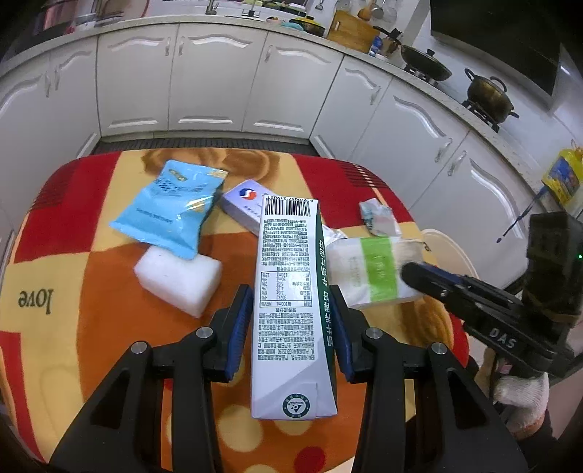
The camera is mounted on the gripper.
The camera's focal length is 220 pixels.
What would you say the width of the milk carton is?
1.3 inches
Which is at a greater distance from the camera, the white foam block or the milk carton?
the white foam block
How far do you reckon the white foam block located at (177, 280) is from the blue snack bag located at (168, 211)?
2.1 inches
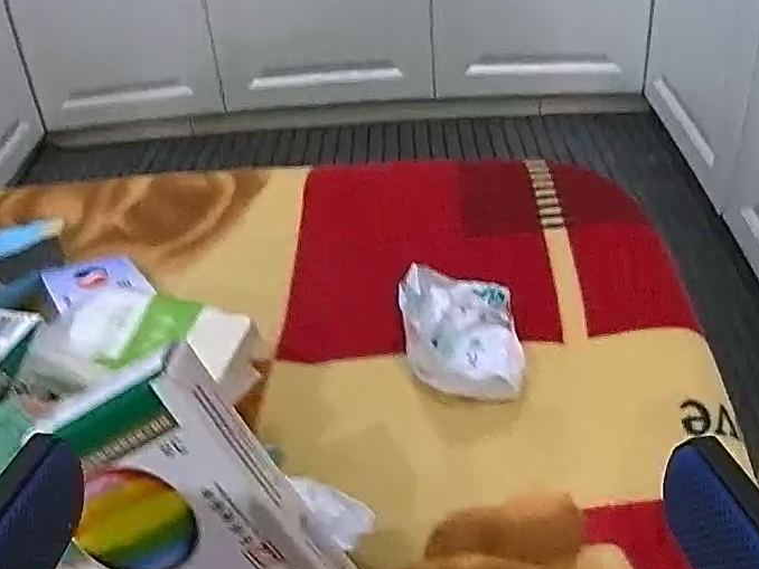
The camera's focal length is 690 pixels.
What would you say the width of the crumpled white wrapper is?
1.9 inches
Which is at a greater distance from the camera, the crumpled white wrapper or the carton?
the crumpled white wrapper
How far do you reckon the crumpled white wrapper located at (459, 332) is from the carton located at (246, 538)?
5.1 inches
